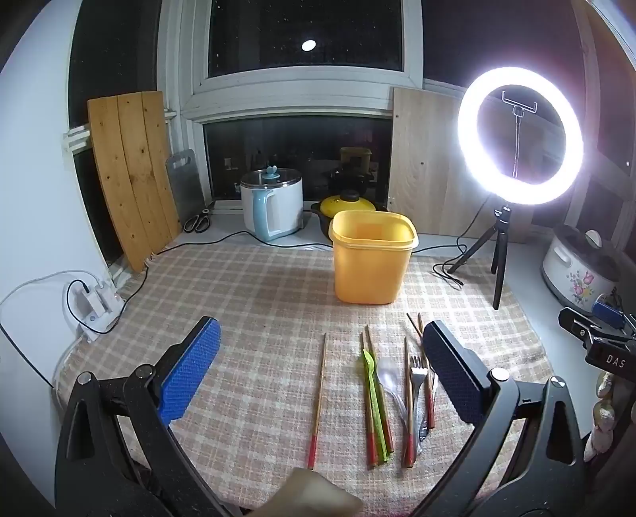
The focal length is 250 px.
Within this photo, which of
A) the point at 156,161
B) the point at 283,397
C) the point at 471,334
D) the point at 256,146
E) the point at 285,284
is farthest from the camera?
the point at 256,146

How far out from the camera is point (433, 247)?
61.6 cm

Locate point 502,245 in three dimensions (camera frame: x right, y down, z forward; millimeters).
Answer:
(368, -13, 391)

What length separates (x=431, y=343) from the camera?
0.310 feet

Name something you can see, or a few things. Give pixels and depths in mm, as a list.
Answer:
- crowded utensils (398, 398): 279 mm
- yellow bin (372, 257): 372 mm

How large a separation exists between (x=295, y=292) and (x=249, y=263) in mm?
147

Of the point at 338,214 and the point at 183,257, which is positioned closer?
the point at 338,214

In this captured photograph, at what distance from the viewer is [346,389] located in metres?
0.300

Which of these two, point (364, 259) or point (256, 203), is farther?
point (256, 203)

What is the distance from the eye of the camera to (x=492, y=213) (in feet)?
2.027

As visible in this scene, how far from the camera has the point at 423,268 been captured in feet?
1.745

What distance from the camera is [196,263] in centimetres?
54.1

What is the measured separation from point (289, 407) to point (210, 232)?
0.559 meters

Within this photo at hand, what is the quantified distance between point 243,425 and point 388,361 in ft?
0.753

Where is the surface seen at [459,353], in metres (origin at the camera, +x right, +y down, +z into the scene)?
(0.053, 0.038, 0.075)

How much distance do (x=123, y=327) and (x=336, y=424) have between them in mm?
427

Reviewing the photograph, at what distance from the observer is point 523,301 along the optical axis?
16.20 inches

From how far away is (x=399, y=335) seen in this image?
0.378m
